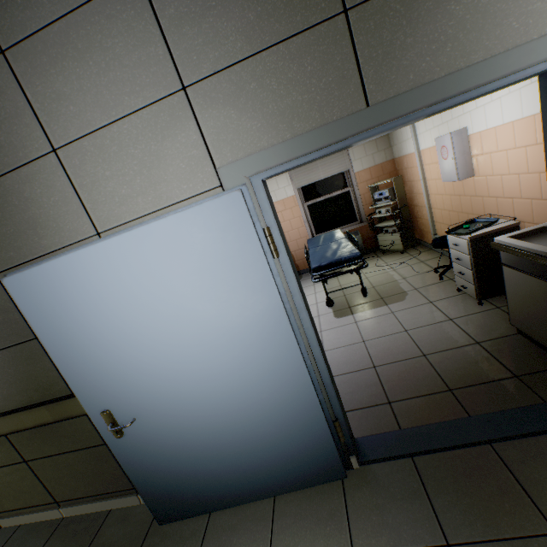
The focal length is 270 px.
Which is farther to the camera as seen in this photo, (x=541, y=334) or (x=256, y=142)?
(x=541, y=334)

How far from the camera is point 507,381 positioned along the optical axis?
7.14ft

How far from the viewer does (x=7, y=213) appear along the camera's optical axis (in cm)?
164

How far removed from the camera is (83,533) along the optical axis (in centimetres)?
221

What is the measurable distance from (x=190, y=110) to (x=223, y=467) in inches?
86.9

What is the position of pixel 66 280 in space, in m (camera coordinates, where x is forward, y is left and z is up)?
(1.52, 1.15, -0.04)

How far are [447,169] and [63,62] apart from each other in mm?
3994

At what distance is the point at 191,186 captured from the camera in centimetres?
150

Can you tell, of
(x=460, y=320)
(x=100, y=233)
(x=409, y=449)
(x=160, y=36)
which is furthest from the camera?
(x=460, y=320)

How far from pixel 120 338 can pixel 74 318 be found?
11.0 inches

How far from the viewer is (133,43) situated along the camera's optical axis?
1.32 metres

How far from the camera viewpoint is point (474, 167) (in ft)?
11.0

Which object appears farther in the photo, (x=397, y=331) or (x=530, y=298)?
(x=397, y=331)

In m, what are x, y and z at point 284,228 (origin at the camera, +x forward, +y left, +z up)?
(6.50, -0.25, 1.07)

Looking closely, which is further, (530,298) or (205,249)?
(530,298)

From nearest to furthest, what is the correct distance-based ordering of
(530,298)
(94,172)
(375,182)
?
(94,172) → (530,298) → (375,182)

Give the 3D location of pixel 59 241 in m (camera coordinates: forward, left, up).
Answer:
(1.67, 1.31, 0.20)

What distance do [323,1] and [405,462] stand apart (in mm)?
2678

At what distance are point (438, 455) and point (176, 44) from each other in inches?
113

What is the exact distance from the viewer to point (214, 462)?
1862 mm

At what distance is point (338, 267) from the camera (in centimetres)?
399

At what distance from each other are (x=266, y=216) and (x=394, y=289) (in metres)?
3.47

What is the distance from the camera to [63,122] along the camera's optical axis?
57.5 inches
